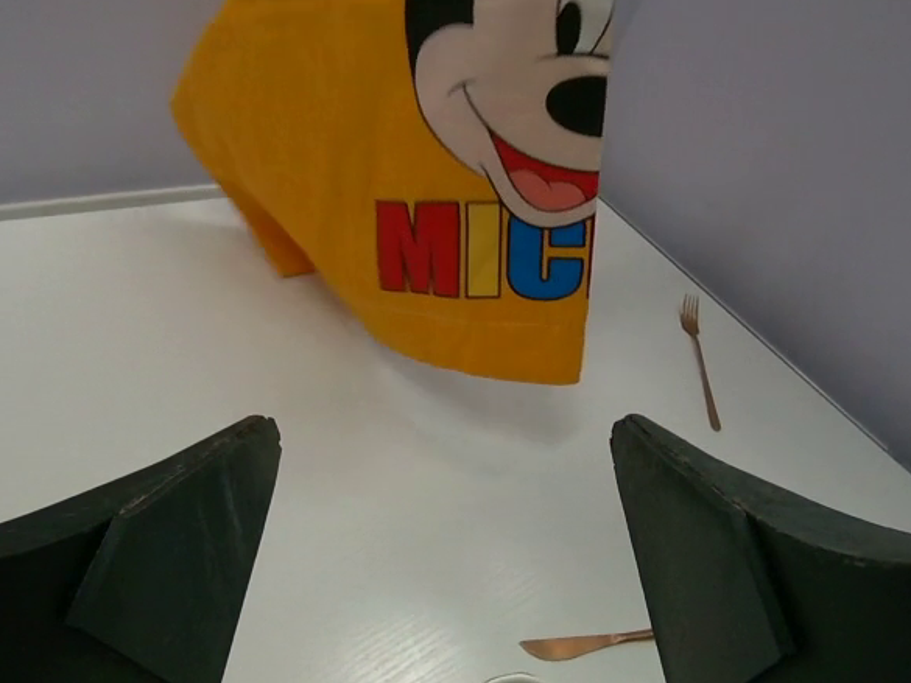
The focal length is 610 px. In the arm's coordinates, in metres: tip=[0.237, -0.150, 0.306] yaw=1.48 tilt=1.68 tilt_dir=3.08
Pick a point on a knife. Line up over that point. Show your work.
Knife: at (589, 643)
Going straight down, the gripper lands: below the picture
Offset right in the picture ≈ 0.187 m
Offset up in the picture ≈ 0.073 m
Picture right, in the arm's axes = (cos(yaw), sin(yaw)) = (cos(1.48), sin(1.48)) = (0.091, 0.996)
Picture up, in the arm's axes = (-sin(yaw), cos(yaw)) = (-0.996, 0.091)
Move = offset right · picture right + offset up · picture up = 0.187 · (0.091, 0.996) + 0.073 · (-0.996, 0.091) = (-0.056, 0.193) m
Target = tip + move = (0.237, -0.150) + (-0.056, 0.193) = (0.181, 0.043) m
Length of the move = √((-0.056)² + 0.193²) = 0.201 m
Lined up already (within 0.02 m)? 0.201 ≥ 0.02, so no
